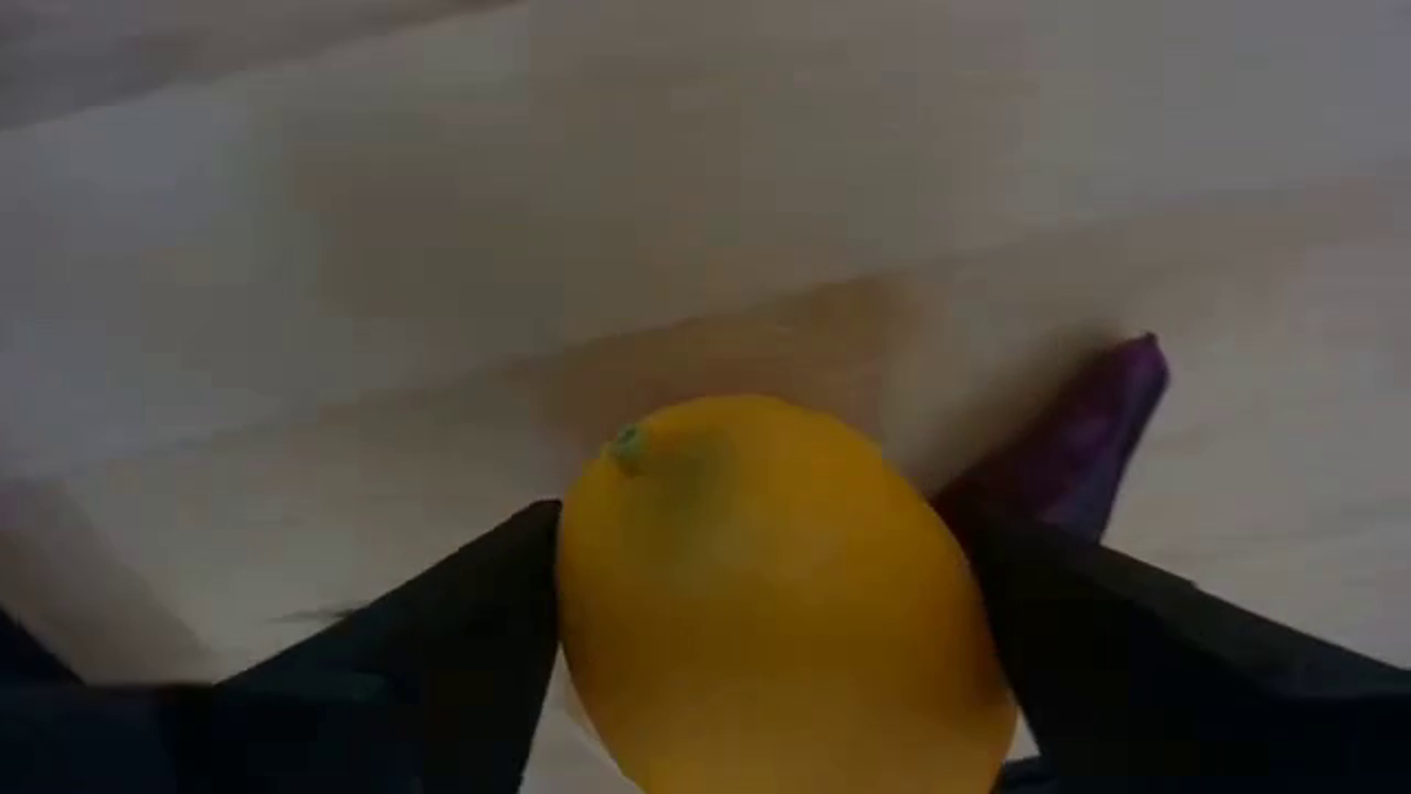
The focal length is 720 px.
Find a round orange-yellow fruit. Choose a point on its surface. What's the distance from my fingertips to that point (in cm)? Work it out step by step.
Where the fingertips would meet: at (777, 529), depth ≈ 11.0 cm
Round orange-yellow fruit: at (770, 585), depth ≈ 8.0 cm
Ahead = object depth − fingertip depth = 8.0 − 11.0 = -3.0 cm
Right of the fingertips ≈ -0.3 cm
Down from the fingertips ≈ 0.1 cm
Straight-line distance = √(ahead² + right² + down²) = √((-3.0)² + (-0.3)² + 0.1²) = 3.0 cm
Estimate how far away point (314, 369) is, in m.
0.110
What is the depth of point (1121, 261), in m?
0.115
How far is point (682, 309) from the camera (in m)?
0.111
